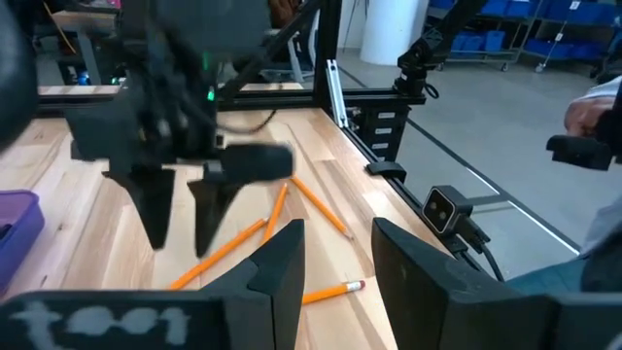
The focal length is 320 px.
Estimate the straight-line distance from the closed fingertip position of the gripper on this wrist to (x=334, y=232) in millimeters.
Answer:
273

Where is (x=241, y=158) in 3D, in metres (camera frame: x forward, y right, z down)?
(0.227, -0.052, -0.014)

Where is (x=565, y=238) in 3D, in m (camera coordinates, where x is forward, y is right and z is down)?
(1.749, 1.415, 0.339)

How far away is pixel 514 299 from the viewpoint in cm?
4.4

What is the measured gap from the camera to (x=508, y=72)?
5.196 meters

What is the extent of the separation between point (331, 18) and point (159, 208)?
0.520 metres

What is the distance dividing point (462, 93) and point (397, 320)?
444.5 centimetres

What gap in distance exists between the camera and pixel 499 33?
4.714 metres

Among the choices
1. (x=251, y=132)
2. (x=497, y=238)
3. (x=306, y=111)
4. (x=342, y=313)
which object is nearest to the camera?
(x=342, y=313)

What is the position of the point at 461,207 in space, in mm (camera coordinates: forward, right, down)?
(356, 168, 33)

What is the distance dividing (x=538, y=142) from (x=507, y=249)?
1782mm

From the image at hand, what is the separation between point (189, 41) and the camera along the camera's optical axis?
177 mm

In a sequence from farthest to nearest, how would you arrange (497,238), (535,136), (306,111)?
(535,136) → (497,238) → (306,111)

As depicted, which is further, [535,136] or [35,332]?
[535,136]

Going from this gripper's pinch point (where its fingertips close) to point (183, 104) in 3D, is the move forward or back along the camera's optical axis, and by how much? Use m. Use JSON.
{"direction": "forward", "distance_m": 0.108}

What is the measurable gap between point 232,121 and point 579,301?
0.625 m

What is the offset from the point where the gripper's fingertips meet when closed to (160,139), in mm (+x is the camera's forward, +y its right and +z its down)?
(94, -109, -44)

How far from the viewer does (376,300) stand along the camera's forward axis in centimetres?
30.4

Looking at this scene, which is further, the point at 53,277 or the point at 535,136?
the point at 535,136

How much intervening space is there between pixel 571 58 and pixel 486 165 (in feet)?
12.882

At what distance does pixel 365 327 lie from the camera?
0.279 metres

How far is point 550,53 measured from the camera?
4.755 meters

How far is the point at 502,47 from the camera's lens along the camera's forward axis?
4949 millimetres

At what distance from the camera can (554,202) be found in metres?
2.050

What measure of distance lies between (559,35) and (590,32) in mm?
403

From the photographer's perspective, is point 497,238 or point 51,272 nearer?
point 51,272

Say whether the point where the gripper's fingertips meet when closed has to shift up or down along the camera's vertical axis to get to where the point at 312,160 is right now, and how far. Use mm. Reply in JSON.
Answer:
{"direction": "up", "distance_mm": 48}
